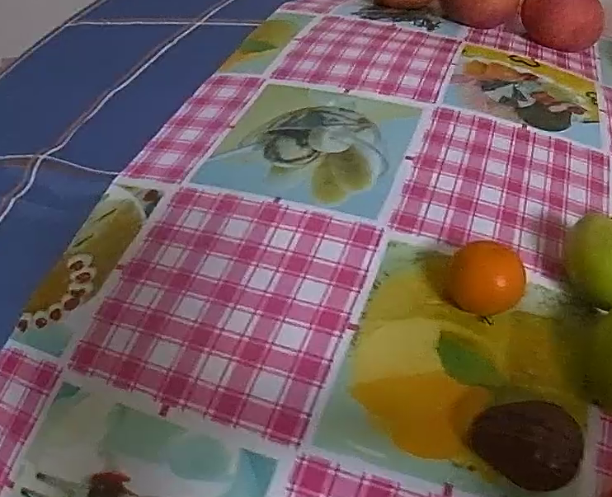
<question>Determine whether the surface at x=310, y=213 is located at a distance greater than 6.7 in from the camera. Return JSON.</question>
<answer>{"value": true}</answer>
<question>which of the surface at x=446, y=16 and the surface at x=527, y=99 does the camera see from farther away
Return JSON.</question>
<answer>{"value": "surface at x=446, y=16"}</answer>
<question>In this image, is the surface at x=150, y=412 over 20 in away from the camera? Return JSON.</question>
<answer>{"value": false}</answer>
<question>Would you say the surface at x=585, y=300 sits under 3 in away from the camera? Return JSON.</question>
<answer>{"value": false}</answer>
<question>From this vantage point, how far off is the surface at x=609, y=492 (inches)? Return JSON.</question>
<answer>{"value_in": 6}</answer>
<question>Estimate how far from the lens the surface at x=134, y=482 is. Answer in inches. Return JSON.</question>
<answer>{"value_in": 7}</answer>
